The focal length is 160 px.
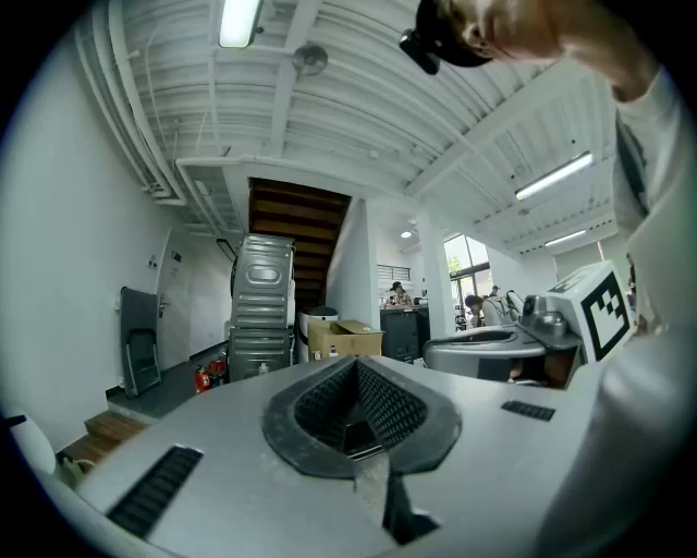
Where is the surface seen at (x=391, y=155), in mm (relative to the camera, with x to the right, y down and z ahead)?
(422, -1314, 1495)

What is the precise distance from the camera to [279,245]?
4.601ft

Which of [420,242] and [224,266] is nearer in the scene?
[420,242]

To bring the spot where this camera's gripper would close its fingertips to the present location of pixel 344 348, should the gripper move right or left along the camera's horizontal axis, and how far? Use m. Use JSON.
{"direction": "left", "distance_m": 0.063}

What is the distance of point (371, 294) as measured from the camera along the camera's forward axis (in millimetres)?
1631

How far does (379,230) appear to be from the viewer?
6.13 metres

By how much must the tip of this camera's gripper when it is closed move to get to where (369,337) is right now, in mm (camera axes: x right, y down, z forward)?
(134, 419, 1155)

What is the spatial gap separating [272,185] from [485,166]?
2.55 m

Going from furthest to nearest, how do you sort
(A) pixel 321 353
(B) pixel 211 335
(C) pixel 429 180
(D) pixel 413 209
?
(B) pixel 211 335
(D) pixel 413 209
(C) pixel 429 180
(A) pixel 321 353

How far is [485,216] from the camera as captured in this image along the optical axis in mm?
2431

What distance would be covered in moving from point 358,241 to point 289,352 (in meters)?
1.41

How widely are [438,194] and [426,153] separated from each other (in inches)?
30.07

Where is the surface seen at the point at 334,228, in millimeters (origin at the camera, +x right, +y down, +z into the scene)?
(-244, -715, 2291)

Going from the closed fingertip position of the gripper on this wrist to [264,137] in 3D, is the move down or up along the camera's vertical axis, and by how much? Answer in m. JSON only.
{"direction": "up", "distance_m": 1.399}

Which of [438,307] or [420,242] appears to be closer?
[438,307]

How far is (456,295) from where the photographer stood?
6.59m

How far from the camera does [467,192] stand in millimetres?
1914

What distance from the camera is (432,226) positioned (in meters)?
1.96

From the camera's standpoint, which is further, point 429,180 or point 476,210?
point 476,210

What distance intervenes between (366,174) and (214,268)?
3.55 metres

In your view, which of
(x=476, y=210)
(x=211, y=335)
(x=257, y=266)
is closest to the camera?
(x=257, y=266)

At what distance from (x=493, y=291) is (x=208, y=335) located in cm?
802.3

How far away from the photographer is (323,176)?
148.5 centimetres

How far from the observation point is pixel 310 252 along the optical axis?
2.40 m

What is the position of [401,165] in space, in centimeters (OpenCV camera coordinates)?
(56.0, -128.6, 161.4)

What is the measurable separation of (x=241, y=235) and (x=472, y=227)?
4.20 metres

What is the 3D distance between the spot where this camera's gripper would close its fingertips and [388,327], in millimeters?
1737
